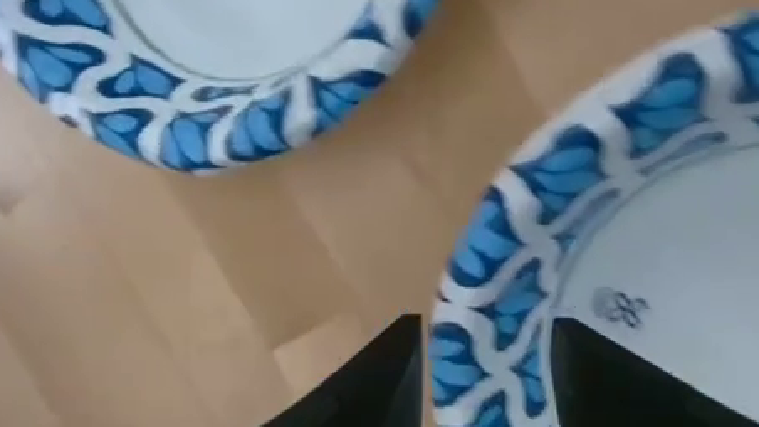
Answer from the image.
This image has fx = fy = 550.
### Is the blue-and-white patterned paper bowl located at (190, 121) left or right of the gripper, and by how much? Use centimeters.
8.4 cm to the left

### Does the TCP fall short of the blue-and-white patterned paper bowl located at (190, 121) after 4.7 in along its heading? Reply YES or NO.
NO

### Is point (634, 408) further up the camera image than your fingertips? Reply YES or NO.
NO

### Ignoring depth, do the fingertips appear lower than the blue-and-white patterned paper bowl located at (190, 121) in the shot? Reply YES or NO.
YES

